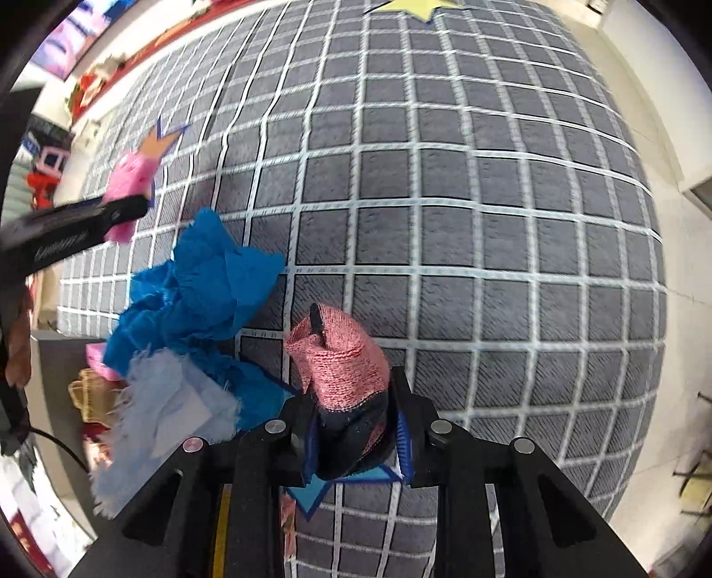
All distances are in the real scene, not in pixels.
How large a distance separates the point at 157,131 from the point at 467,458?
0.48 meters

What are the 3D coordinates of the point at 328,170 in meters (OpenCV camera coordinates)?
(-0.026, -0.110, 0.207)

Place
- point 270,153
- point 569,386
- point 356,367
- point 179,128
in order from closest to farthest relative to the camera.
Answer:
point 356,367
point 569,386
point 270,153
point 179,128

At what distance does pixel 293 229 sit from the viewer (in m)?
0.21

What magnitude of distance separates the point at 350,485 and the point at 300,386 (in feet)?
0.32

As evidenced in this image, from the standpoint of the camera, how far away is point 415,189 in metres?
0.19

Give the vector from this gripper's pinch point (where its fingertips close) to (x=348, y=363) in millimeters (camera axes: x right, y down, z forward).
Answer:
(-5, -16, -38)

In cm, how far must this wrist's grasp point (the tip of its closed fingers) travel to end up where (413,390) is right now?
7.5

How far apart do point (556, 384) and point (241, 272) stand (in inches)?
9.79

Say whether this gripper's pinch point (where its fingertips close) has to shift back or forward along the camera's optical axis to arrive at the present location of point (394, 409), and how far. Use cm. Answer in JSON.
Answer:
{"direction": "back", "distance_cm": 3.3}

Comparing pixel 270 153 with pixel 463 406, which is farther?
pixel 270 153

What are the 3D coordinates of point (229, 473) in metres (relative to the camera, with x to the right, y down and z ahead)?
(-0.038, 0.049, 0.062)

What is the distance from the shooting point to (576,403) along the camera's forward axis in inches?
6.27

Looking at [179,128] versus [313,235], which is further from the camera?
[179,128]

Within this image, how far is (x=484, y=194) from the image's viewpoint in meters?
0.18

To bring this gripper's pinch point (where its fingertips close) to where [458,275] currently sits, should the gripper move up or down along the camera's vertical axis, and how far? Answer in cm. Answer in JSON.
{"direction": "up", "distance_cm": 5.7}

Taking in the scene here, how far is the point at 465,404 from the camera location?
0.18 metres

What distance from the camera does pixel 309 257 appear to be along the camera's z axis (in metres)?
0.21

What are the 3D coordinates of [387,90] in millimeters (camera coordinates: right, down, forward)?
(27, -202, 202)

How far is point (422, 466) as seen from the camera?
64 mm

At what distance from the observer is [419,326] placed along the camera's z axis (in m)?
0.19

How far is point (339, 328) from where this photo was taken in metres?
0.10

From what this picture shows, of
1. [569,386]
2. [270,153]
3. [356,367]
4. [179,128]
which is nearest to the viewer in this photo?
[356,367]

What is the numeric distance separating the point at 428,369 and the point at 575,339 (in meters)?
0.12

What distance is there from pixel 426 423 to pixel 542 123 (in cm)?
27.2

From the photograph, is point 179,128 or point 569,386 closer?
point 569,386

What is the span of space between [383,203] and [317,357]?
0.14m
